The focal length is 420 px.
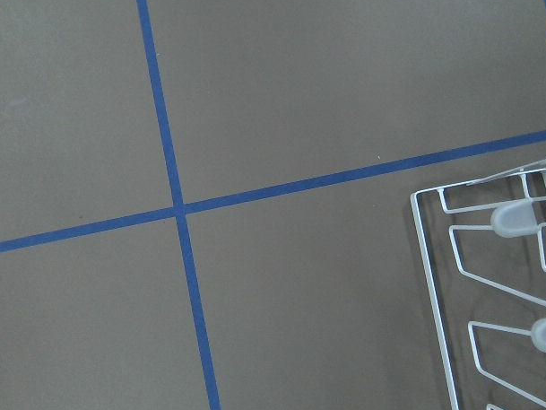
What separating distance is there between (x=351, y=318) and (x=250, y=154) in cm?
18.5

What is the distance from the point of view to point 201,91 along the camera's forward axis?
416 millimetres

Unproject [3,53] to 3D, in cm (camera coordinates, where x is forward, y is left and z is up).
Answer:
(42.7, 27.9, 15.7)

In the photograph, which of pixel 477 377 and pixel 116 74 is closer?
pixel 477 377

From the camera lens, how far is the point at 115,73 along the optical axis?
421 mm

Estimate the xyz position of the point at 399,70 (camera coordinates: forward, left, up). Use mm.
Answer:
(411, -125, 133)

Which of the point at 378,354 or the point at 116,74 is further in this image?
the point at 116,74

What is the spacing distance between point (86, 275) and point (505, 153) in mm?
423

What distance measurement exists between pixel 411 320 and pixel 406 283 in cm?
3.5

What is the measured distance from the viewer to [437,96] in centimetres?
40.8

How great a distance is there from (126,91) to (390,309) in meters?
0.336

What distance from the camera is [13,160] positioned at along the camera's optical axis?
0.417 metres

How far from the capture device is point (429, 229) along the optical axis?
39.7 cm

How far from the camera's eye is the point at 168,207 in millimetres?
408

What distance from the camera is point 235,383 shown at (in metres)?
0.391

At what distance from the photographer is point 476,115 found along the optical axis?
40.5 centimetres

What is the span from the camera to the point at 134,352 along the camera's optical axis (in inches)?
15.65

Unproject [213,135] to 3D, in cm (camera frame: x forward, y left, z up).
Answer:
(41.2, 5.9, 6.9)

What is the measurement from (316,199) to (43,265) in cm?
27.5

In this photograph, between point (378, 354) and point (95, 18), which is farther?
point (95, 18)

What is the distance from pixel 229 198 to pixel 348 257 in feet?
0.418
